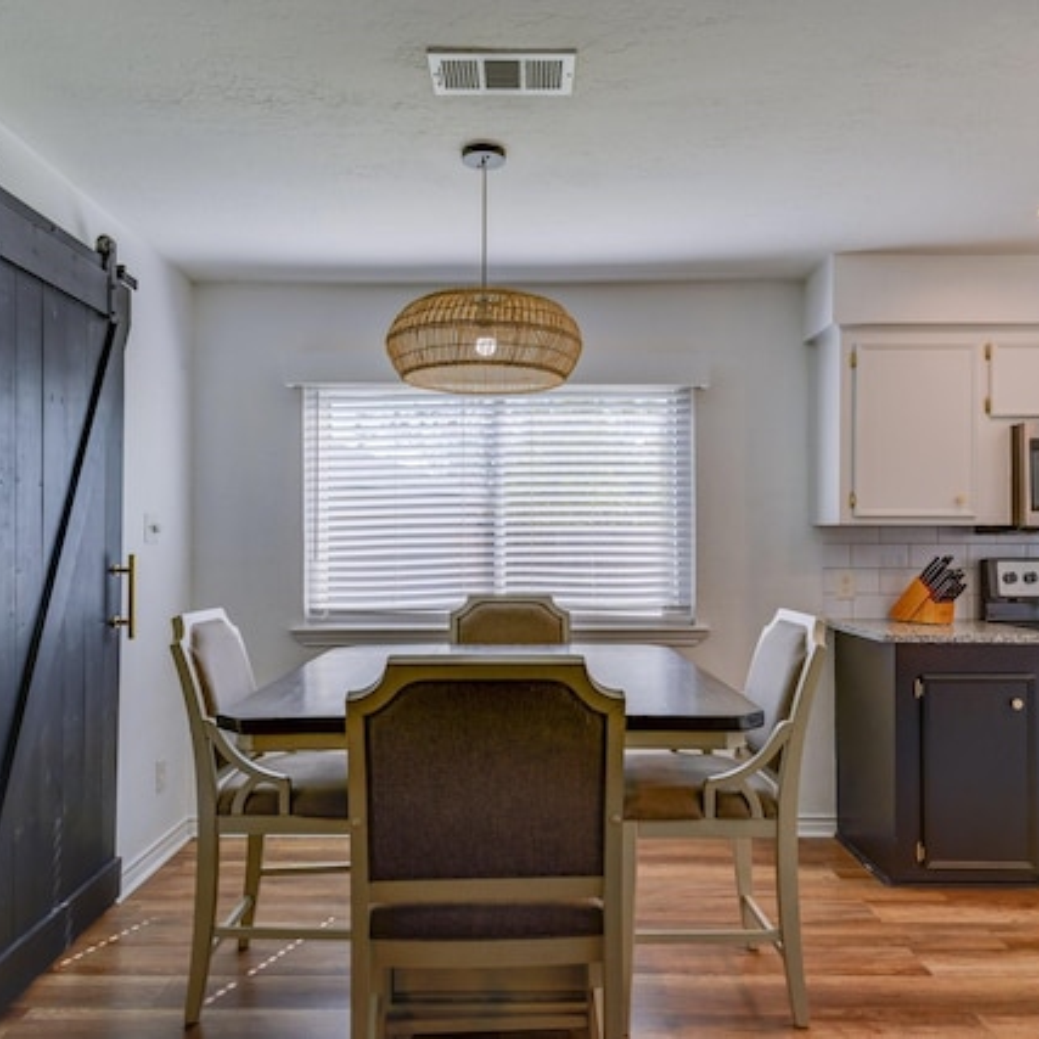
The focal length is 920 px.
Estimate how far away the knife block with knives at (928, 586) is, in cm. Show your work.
Endpoints: (890, 618), (963, 569)
True size ≈ 34.6 cm
Apparent size = √((963 − 890)² + (618 − 569)²) = 88 px
Distance = focal length × true size ÷ apparent size = 920 × 34.6 ÷ 88 = 361.7 cm
